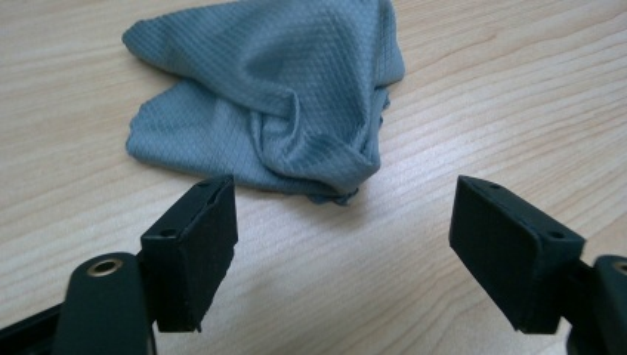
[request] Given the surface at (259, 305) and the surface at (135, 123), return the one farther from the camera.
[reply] the surface at (135, 123)
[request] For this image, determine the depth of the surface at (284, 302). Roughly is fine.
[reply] around 5 inches
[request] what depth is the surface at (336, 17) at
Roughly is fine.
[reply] around 5 inches
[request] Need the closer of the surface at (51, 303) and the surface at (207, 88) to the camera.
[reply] the surface at (51, 303)
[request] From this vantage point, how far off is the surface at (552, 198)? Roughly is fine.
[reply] around 5 inches
